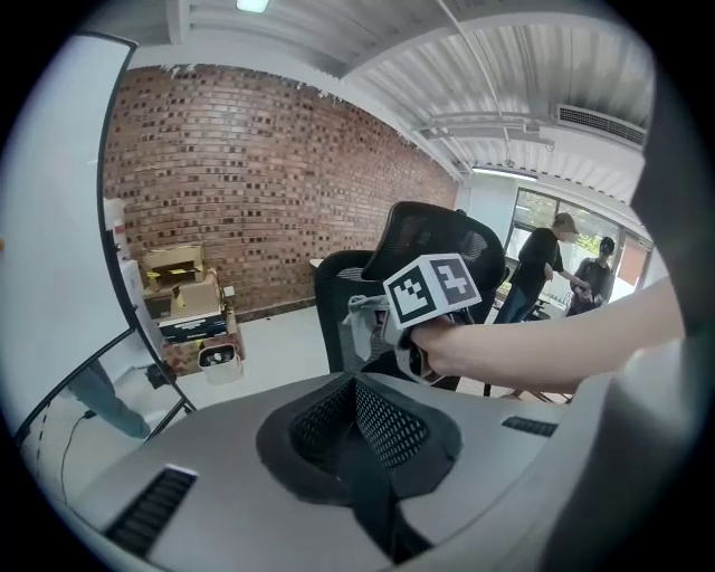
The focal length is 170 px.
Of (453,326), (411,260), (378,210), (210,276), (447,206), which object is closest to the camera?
(453,326)

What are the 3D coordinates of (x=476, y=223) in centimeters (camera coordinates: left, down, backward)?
(-26.4, -13.3, -31.9)

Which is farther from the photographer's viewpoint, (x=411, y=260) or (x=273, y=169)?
(x=273, y=169)

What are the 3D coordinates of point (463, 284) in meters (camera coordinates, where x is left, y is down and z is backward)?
(-0.115, 0.001, -0.167)

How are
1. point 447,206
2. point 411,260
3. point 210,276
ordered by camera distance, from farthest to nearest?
point 447,206 → point 210,276 → point 411,260

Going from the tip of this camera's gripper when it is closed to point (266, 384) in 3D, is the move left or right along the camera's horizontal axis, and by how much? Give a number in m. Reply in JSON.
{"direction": "left", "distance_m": 0.665}

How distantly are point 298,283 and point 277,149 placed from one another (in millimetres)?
1351

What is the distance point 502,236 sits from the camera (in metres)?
2.85

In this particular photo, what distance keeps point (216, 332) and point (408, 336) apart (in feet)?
4.33

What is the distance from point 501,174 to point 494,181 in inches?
31.94

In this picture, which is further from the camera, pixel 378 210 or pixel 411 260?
pixel 378 210

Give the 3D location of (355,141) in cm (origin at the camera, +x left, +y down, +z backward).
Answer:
(2.4, -157.5, -153.7)

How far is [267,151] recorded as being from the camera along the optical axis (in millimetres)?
1108

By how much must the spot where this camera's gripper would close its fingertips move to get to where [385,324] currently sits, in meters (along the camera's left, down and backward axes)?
(-0.029, 0.002, -0.109)

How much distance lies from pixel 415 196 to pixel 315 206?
68.48 inches

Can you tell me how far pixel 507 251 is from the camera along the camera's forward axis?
114.29 inches

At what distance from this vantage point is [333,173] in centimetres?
156.6

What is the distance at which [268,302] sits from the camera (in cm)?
167.8

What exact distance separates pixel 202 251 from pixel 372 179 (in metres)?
1.91

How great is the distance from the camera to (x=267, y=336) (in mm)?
1449

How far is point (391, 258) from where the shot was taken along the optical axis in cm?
29.2

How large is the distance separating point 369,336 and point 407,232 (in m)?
0.21

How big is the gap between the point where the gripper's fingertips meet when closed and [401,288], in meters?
0.10

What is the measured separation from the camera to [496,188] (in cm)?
268.4

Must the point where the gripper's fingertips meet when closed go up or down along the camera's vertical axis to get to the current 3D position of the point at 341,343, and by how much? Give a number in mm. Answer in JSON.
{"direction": "down", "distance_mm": 85}

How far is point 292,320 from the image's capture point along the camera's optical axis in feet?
5.71

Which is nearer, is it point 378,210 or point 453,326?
point 453,326
